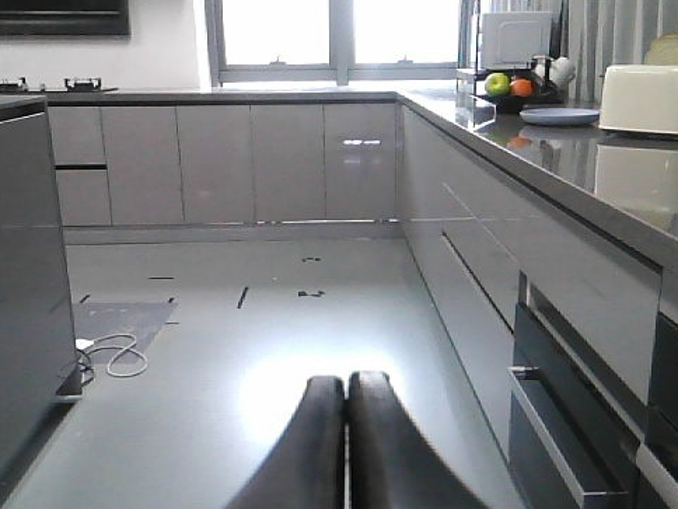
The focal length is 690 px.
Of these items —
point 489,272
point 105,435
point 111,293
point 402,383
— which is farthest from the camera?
point 111,293

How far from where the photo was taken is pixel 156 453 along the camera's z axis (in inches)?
72.57

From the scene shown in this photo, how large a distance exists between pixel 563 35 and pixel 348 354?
1596mm

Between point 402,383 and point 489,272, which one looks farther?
point 402,383

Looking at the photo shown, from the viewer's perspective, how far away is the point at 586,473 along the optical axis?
105.0cm

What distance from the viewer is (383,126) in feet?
12.424

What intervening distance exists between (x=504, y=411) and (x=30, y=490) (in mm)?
1161

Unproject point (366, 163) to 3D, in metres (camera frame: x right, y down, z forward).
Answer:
(0.152, -0.509, 3.848)

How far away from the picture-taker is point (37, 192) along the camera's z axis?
1.873m

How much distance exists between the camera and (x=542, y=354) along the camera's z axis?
131.4 cm

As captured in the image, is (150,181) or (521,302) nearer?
(521,302)

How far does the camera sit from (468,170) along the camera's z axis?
187.1 centimetres

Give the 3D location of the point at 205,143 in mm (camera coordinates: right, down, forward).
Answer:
(-733, -608, 3796)

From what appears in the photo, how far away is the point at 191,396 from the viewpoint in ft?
7.072

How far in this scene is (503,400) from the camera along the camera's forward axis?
1.652 m

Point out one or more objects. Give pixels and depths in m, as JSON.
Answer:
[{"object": "floor", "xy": [192, 375], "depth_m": 2.290}]

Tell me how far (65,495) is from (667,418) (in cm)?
140.3

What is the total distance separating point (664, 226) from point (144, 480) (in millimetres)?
1392
